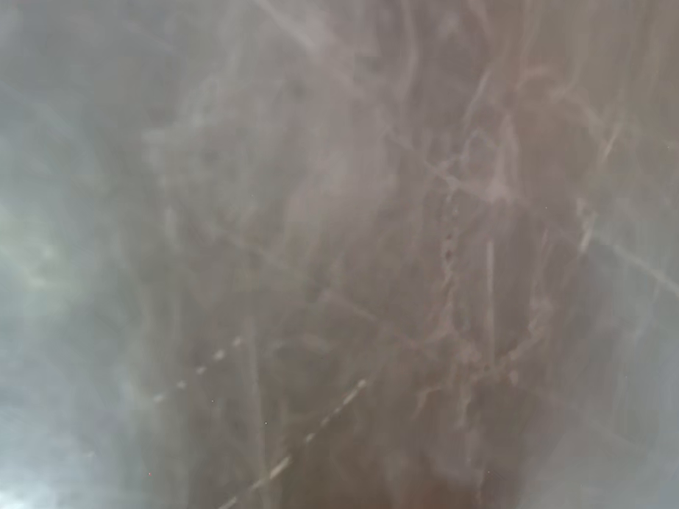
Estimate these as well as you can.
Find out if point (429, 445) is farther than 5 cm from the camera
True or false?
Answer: true
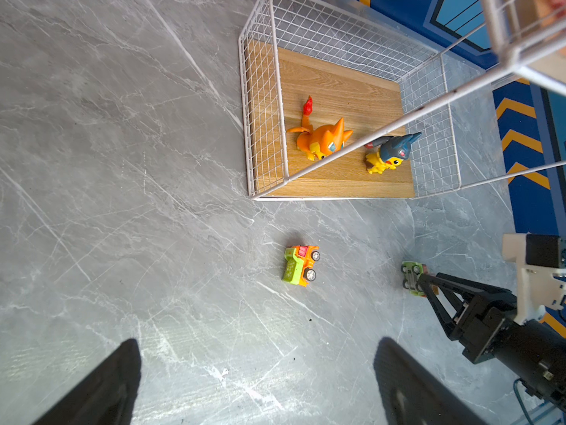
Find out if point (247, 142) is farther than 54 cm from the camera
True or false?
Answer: false
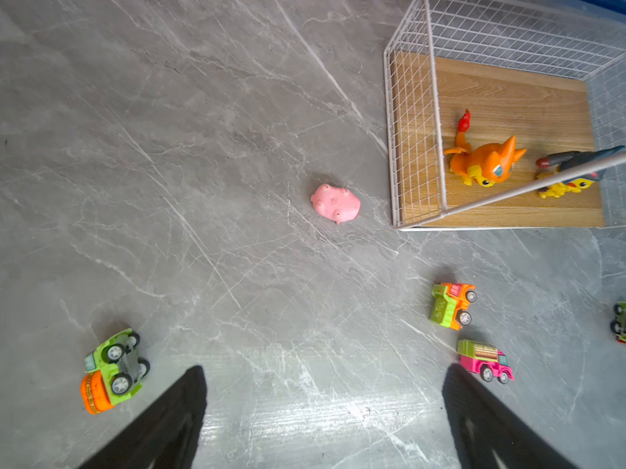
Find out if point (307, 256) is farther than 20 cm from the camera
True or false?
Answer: true
